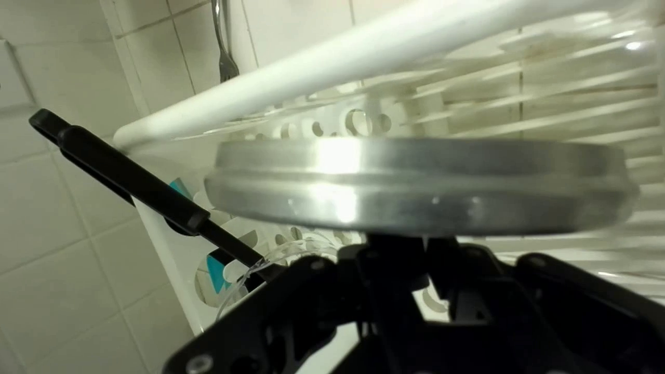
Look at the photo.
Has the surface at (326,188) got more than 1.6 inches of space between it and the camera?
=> yes
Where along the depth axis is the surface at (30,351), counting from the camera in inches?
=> 17.3 inches, roughly.
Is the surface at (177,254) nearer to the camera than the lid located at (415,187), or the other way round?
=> The lid located at (415,187), it seems.
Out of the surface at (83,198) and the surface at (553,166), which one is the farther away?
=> The surface at (83,198), by depth.
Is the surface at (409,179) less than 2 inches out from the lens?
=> no
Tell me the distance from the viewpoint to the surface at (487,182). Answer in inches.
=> The surface at (487,182) sits about 3.6 inches away.
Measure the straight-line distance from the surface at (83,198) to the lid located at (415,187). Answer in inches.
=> Around 19.7 inches, point to point.
